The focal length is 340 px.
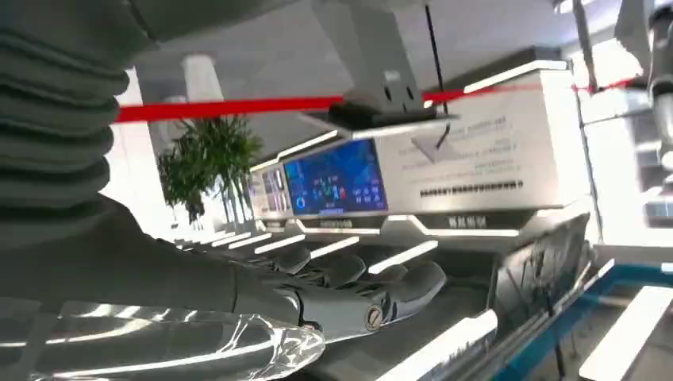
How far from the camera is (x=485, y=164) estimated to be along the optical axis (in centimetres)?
591.8

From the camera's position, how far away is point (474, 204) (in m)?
6.212

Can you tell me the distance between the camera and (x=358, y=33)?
42.94 inches

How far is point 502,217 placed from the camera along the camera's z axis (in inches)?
231.54

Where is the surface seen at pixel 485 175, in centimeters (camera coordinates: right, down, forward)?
(258.4, -31.2, 596.1)

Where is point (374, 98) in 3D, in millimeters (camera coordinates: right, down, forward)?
(119, -299, 1091)

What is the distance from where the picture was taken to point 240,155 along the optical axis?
2813 millimetres

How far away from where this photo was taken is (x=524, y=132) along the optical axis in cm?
532.3

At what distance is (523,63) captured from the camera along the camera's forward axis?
5.123m

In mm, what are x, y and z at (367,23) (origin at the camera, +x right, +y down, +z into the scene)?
(102, -557, 1122)

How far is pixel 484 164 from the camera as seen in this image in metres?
5.918

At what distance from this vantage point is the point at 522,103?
17.246ft
